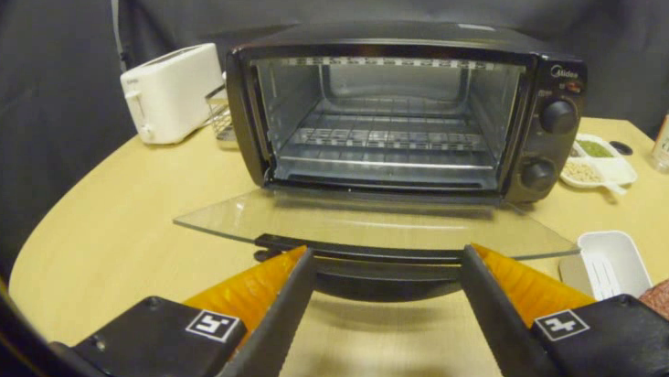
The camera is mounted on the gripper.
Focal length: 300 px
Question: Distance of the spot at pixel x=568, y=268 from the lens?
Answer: 7.5 inches.

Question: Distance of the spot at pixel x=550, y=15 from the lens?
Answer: 15.9 inches.

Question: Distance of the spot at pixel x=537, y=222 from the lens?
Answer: 10.6 inches.

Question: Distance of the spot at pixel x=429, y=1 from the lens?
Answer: 18.3 inches.

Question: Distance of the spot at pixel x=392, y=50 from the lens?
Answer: 8.0 inches.

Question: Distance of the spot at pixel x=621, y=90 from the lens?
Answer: 17.8 inches.

